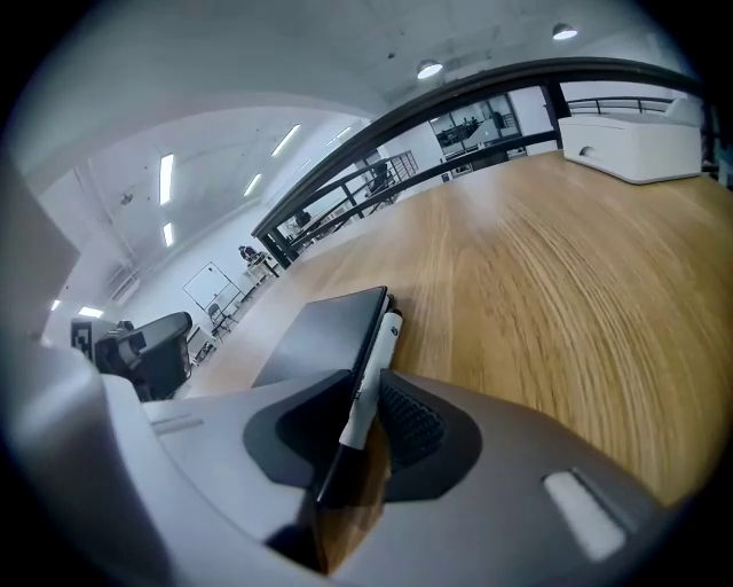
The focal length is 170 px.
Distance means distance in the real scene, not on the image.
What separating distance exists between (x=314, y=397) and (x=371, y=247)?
0.966 ft

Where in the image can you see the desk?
[550,286]

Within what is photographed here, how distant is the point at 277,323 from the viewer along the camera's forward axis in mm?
307

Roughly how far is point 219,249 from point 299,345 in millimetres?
6317

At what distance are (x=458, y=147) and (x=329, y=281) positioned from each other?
7427 mm

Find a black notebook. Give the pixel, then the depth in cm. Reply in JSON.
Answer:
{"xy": [315, 334], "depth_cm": 18.1}

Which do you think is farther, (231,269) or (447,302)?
(231,269)

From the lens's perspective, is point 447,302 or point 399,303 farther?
point 399,303

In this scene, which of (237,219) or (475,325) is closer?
(475,325)

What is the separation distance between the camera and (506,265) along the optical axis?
13.0 cm

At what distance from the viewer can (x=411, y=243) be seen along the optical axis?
25.6 centimetres

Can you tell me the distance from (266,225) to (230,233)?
557.9 cm

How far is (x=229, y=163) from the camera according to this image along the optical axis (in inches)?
122.97

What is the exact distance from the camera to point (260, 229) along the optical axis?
38.13 inches

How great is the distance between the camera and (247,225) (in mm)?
5163

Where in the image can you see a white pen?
(373, 369)

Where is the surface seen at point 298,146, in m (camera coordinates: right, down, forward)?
(-2.115, -4.305, 4.269)

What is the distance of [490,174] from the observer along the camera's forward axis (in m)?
0.31

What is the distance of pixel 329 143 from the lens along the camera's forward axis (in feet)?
13.93

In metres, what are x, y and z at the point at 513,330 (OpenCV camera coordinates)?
(0.096, 0.029, 0.091)
